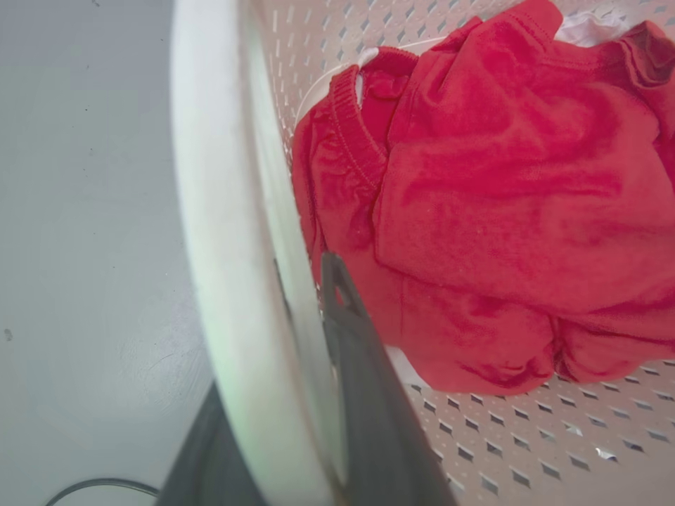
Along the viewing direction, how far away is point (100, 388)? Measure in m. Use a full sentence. Measured from the camera, point (100, 388) is 0.332 m away.
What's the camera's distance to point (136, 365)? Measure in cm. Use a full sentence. The camera sees point (136, 365) at a depth of 32.0 cm.
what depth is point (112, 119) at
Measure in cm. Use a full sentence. The distance from the camera to point (112, 119) is 39.0 cm.
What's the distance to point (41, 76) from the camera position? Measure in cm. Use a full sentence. Point (41, 76) sits 37.8 cm from the camera.
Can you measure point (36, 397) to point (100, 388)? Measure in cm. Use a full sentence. Between point (36, 397) and point (100, 388), the distance is 9.6 cm.
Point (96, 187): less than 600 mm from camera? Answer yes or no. Yes.
